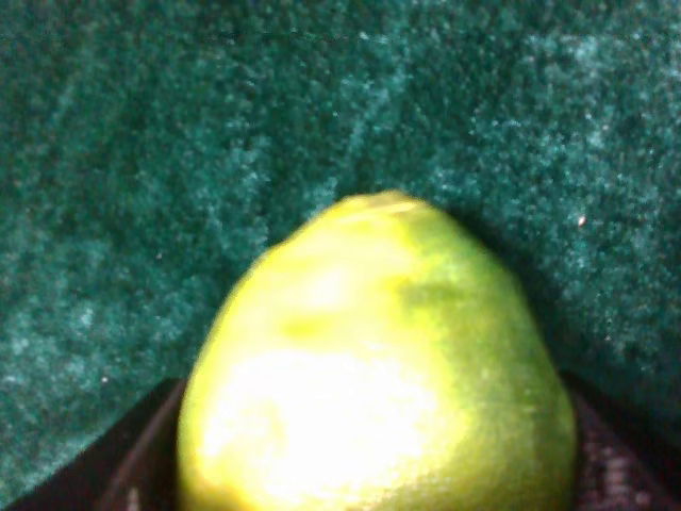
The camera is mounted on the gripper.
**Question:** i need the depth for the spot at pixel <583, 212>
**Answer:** about 4.9 inches

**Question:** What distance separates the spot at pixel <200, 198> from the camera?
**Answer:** about 5.1 inches

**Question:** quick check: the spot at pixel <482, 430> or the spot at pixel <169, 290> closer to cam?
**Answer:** the spot at pixel <482, 430>

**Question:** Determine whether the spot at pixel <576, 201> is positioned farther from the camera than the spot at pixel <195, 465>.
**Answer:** yep

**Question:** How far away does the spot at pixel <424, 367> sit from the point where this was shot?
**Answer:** about 3.3 inches

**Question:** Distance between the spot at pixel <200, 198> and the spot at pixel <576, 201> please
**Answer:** about 2.9 inches

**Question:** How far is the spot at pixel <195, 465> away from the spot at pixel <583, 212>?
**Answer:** about 3.3 inches

